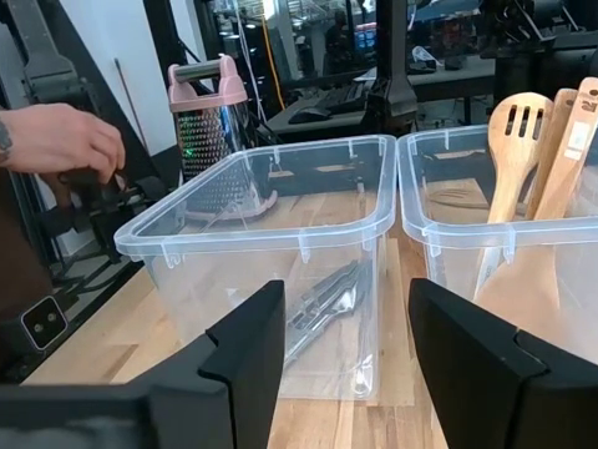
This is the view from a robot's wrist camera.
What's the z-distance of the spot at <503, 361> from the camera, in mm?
The spot at <503, 361> is at a depth of 63 millimeters.
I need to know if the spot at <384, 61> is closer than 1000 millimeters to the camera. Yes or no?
Yes
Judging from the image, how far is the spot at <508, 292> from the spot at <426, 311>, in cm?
Straight-line distance, the spot at <508, 292> to the spot at <426, 311>: 13.7 centimeters.
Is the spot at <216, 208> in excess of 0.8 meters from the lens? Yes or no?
No
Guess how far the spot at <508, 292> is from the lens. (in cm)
In camera coordinates, the spot at <508, 292> has a depth of 20.3 centimeters.
